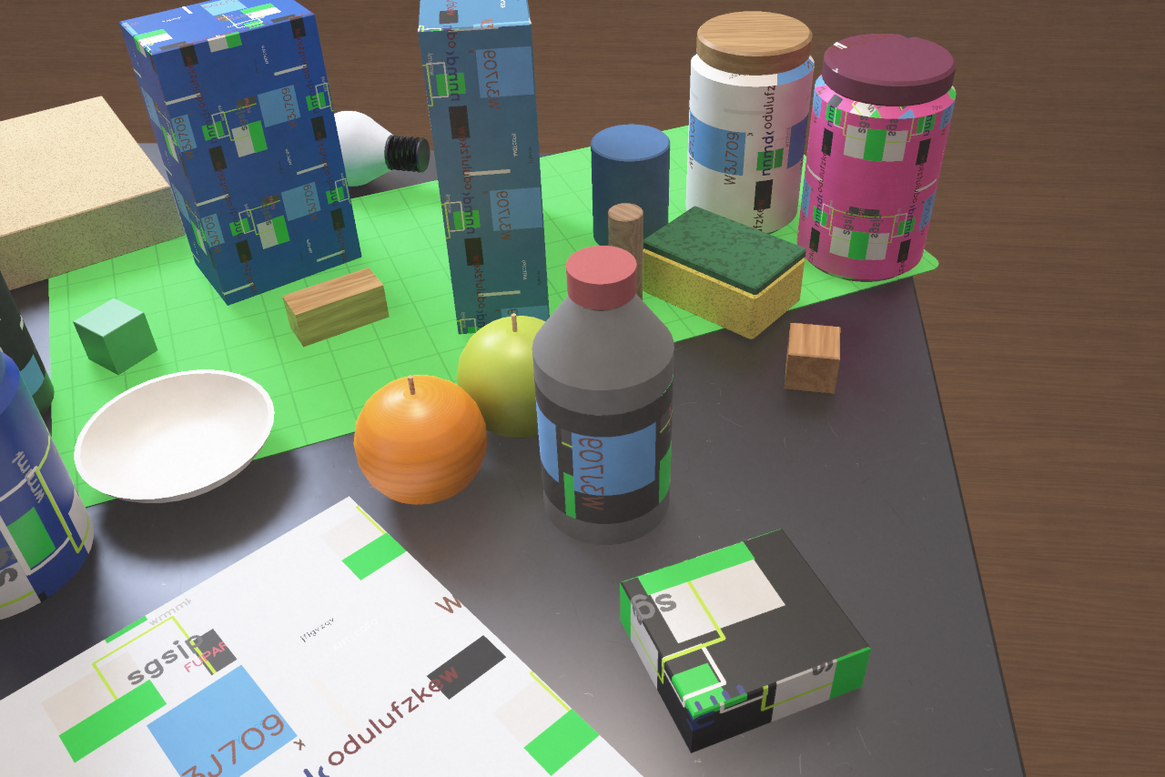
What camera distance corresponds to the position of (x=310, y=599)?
1.598ft

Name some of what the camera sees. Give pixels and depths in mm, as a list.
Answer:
- cube (116, 336): 610 mm

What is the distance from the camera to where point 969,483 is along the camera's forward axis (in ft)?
4.96

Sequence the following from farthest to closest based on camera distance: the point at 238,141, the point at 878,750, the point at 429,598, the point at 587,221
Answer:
the point at 587,221 > the point at 238,141 > the point at 429,598 > the point at 878,750

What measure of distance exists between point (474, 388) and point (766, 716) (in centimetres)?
21.7

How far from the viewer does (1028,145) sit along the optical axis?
230.6 centimetres

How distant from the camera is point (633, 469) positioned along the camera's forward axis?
478 millimetres

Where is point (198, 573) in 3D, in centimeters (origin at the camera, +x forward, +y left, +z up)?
(50.2, 18.5, -8.9)

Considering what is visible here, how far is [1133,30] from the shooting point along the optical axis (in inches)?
109.78

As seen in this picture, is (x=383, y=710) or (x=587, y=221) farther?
(x=587, y=221)

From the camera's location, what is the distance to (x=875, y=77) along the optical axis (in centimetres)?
59.1

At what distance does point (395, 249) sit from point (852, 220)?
30.6 centimetres

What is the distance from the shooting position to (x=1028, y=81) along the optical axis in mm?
2562

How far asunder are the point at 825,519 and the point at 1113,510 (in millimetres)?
1138

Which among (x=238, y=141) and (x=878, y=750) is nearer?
(x=878, y=750)

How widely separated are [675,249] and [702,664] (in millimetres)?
292

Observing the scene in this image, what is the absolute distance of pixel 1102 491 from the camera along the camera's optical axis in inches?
58.67

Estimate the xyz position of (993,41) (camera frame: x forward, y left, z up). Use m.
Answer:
(2.761, -1.089, 0.920)
